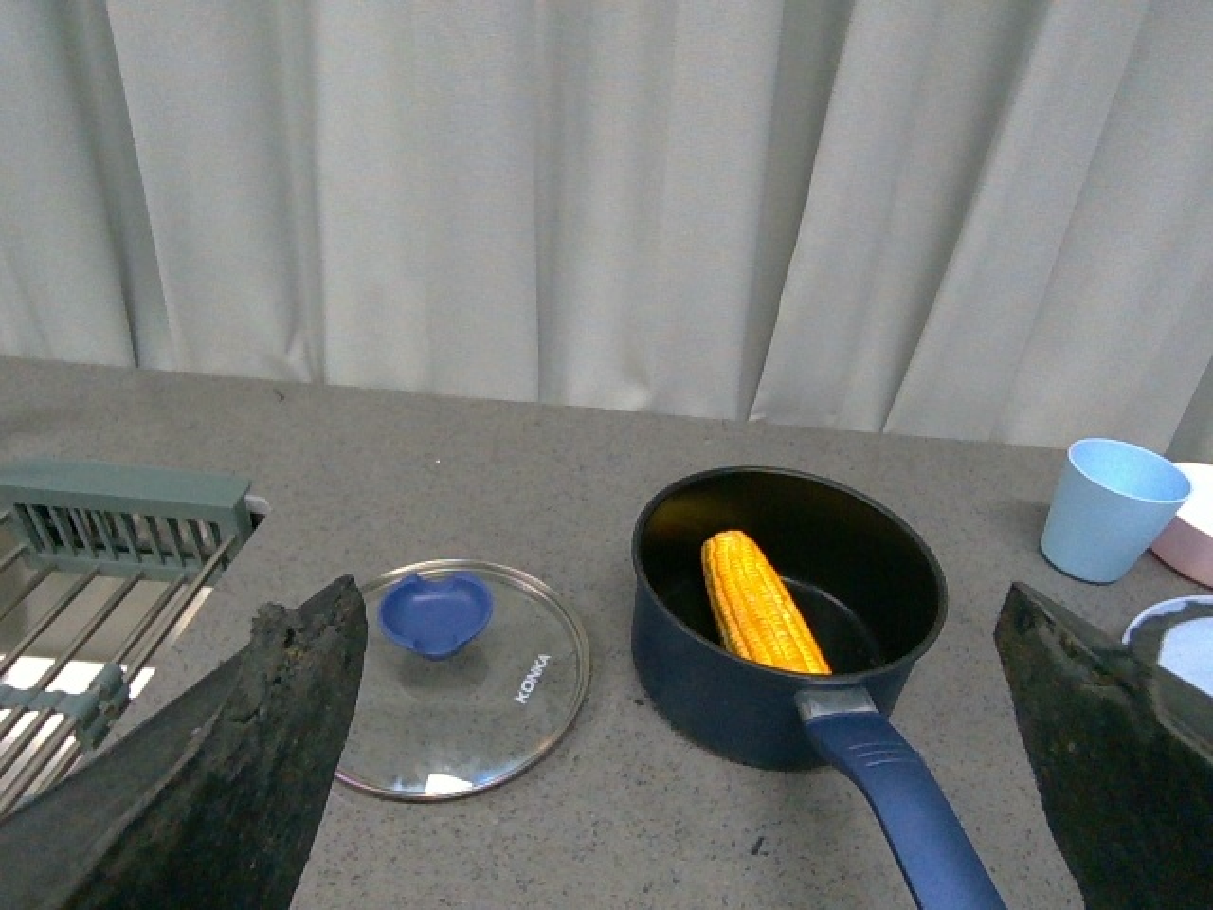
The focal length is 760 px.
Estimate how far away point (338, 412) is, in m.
0.687
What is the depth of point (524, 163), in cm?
59.6
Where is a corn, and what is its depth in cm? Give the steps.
Position in the image: (764, 630)
Opposite edges: (720, 632), (789, 595)
Apparent size = √((789 - 720)² + (632 - 595)²) = 78 px
Actual size ≈ 4.3 cm
Depth = focal length · actual size / apparent size = 760 · 4.3 / 78 = 41.9 cm
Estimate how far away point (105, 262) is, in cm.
68.7
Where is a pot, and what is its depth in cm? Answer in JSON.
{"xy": [861, 577], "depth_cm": 48.2}
